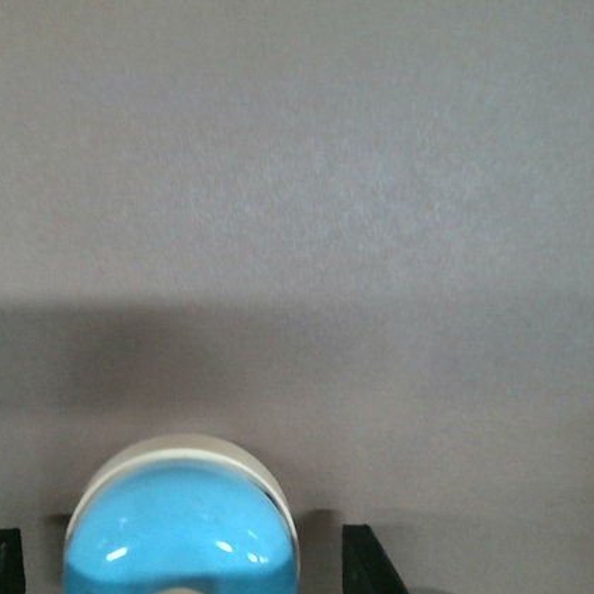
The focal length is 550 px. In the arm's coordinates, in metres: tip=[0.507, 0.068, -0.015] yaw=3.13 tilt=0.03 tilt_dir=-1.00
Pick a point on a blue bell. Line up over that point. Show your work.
Blue bell: pixel (183, 549)
Spot straight below the gripper: (182, 537)
Error right in the image: about 0.004 m
Error up in the image: about 0.018 m (as if seen from straight overhead; perspective puts the point's pixel below the landing spot)
Image right, in the arm's axes = (cos(yaw), sin(yaw)) = (cos(3.13), sin(3.13)) = (-1.000, 0.012)
Image up, in the arm's axes = (-sin(yaw), cos(yaw)) = (-0.012, -1.000)
Move = error right * image right + error up * image up = 0.004 * (-1.000, 0.012) + 0.018 * (-0.012, -1.000) = (-0.004, -0.018) m
Target = tip + move = (0.507, 0.068) + (-0.004, -0.018) = (0.503, 0.050) m
Length of the move = sqrt((-0.004)^2 + (-0.018)^2) = 0.018 m
Lined up before the move (within 0.02 m)? 0.018 < 0.02, so yes
